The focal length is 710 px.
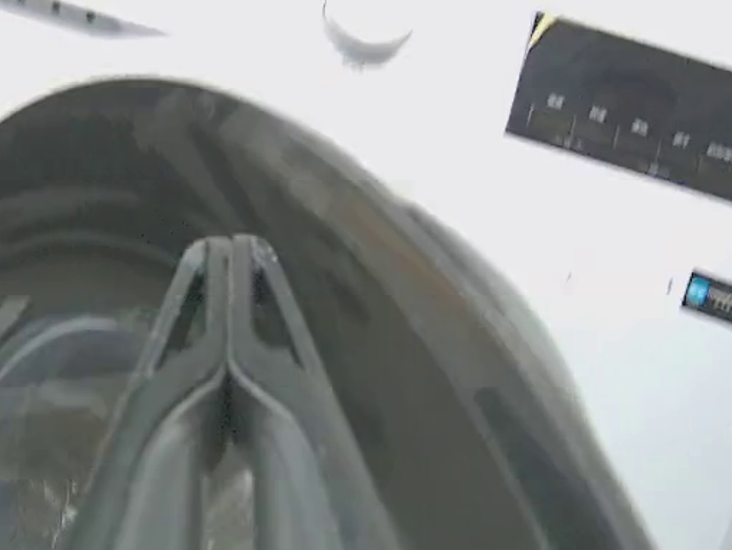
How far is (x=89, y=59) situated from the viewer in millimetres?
386

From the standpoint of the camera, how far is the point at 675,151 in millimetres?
444

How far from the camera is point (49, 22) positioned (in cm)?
38.0

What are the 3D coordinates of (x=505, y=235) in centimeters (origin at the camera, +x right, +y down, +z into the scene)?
(8.0, -2.4, 43.4)

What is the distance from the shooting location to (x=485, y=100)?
42.4 cm

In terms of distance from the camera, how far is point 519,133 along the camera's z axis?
0.429m

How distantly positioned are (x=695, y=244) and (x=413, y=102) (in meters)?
0.186

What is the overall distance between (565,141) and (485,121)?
0.049 m

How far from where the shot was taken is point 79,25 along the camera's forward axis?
384 mm

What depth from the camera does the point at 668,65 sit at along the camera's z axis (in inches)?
17.06

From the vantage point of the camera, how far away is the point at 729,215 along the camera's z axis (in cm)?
44.8

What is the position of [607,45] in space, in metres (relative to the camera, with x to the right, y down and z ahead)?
(0.138, -0.133, 0.422)

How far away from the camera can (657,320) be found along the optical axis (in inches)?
17.64

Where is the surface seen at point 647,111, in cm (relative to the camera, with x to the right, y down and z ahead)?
(16.5, -9.7, 44.0)
